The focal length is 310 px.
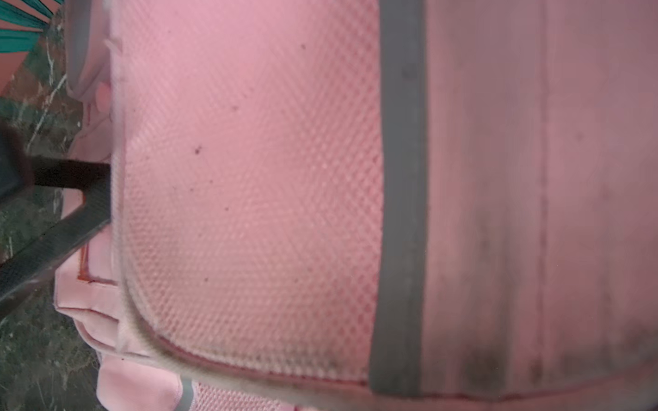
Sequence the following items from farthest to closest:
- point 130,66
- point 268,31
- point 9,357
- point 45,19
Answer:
point 45,19 > point 9,357 > point 130,66 > point 268,31

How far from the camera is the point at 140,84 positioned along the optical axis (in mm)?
102

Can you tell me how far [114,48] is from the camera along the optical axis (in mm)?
111

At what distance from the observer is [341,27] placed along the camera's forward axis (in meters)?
0.066

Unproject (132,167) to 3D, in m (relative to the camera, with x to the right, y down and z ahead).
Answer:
(-0.058, -0.010, 0.103)

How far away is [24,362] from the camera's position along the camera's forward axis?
430 mm

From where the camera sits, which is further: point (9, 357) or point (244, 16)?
point (9, 357)

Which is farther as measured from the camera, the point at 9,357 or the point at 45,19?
the point at 45,19

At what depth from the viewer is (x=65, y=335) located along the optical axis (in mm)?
369

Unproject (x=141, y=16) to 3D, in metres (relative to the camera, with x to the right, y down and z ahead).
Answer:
(-0.053, -0.051, 0.103)

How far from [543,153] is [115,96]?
0.121 meters

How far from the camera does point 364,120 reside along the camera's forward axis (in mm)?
63

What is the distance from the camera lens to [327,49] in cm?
6.8

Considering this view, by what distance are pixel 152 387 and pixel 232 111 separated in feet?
0.594

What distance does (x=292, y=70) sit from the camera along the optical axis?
7.4cm

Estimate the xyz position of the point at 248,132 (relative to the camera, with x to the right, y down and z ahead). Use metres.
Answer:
(-0.019, -0.016, 0.082)

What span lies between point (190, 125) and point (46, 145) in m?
0.476

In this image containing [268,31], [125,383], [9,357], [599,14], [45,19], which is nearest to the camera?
[599,14]

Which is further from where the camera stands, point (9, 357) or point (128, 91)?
point (9, 357)

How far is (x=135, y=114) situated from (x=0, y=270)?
0.077 meters

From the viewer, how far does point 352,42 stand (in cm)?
6.4

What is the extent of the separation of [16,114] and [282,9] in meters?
0.633
